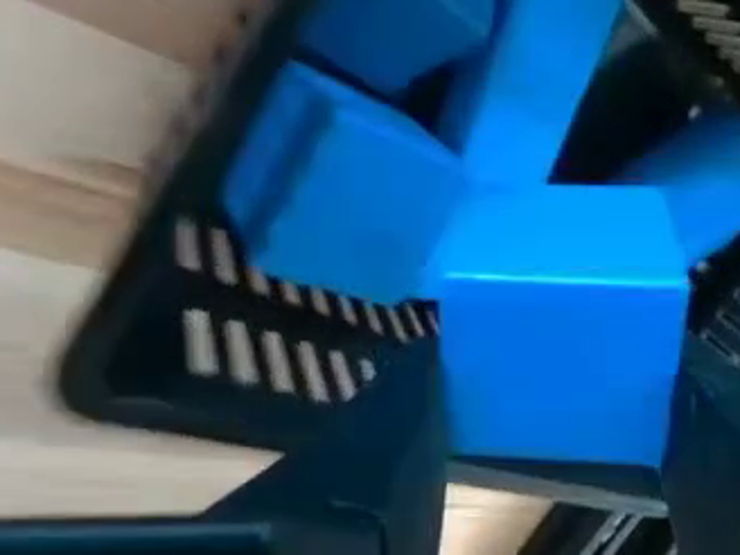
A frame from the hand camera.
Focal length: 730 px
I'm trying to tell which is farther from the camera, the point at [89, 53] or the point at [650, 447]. point at [89, 53]
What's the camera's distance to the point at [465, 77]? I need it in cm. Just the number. 13.7
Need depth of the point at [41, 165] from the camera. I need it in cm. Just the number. 13.6
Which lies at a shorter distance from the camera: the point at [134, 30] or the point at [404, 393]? point at [404, 393]
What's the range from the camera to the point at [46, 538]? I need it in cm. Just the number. 3.9
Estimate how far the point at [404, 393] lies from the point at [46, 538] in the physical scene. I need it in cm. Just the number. 5.1
